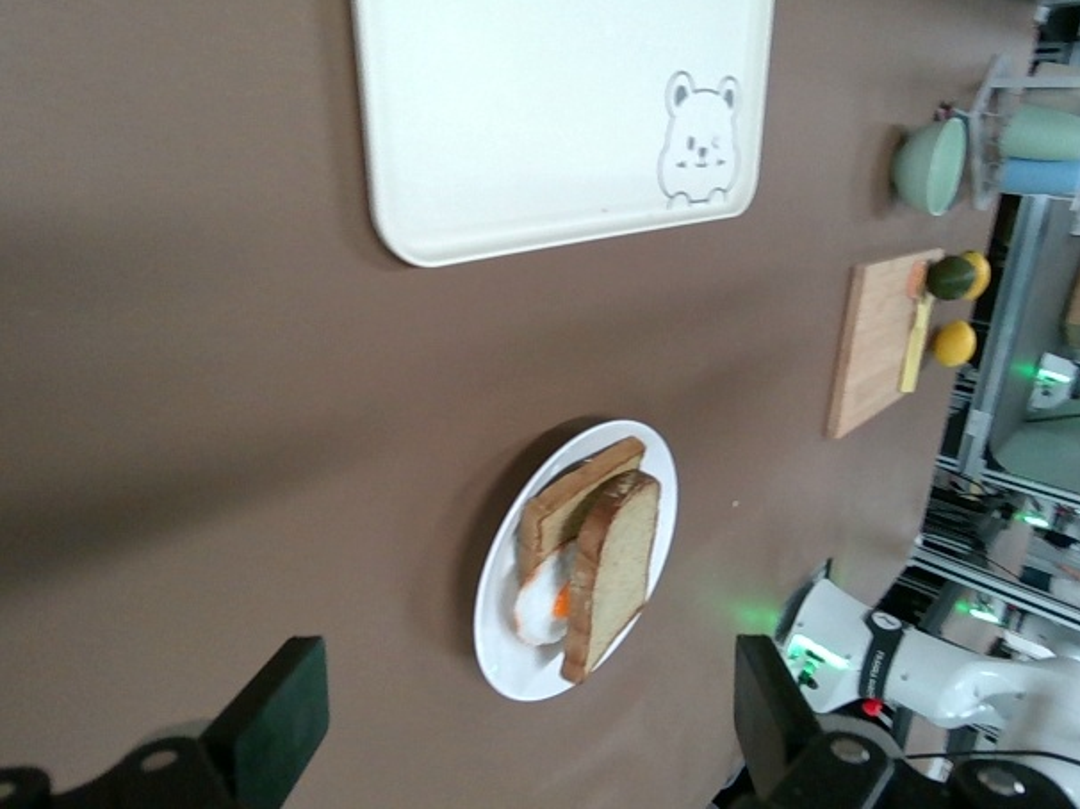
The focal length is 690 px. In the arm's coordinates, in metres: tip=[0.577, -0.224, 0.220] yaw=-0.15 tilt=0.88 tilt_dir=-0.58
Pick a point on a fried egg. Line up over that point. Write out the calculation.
Fried egg: pixel (544, 594)
Spot straight below the gripper: (175, 400)
Gap right in the picture ≈ 0.185 m
Gap up in the picture ≈ -0.208 m
Picture right, in the arm's axes = (cos(yaw), sin(yaw)) = (cos(-0.15), sin(-0.15)) = (0.989, -0.149)
Picture up, in the arm's axes = (-sin(yaw), cos(yaw)) = (0.149, 0.989)
Move = gap right × picture right + gap up × picture up = 0.185 × (0.989, -0.149) + (-0.208) × (0.149, 0.989) = (0.152, -0.233) m
New position = tip + move = (0.577, -0.224) + (0.152, -0.233) = (0.729, -0.457) m
Distance to move = √(0.152² + (-0.233)²) = 0.278 m
Lined up before moving (within 0.02 m)? 0.278 ≥ 0.02, so no
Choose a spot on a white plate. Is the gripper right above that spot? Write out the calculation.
White plate: pixel (521, 670)
Spot straight below the gripper: (175, 400)
Gap right in the picture ≈ 0.168 m
Gap up in the picture ≈ -0.274 m
Picture right, in the arm's axes = (cos(yaw), sin(yaw)) = (cos(-0.15), sin(-0.15)) = (0.989, -0.149)
Picture up, in the arm's axes = (-sin(yaw), cos(yaw)) = (0.149, 0.989)
Move = gap right × picture right + gap up × picture up = 0.168 × (0.989, -0.149) + (-0.274) × (0.149, 0.989) = (0.125, -0.296) m
New position = tip + move = (0.577, -0.224) + (0.125, -0.296) = (0.702, -0.520) m
Distance to move = √(0.125² + (-0.296)²) = 0.321 m
Lined up (within 0.02 m)? 0.321 ≥ 0.02, so no
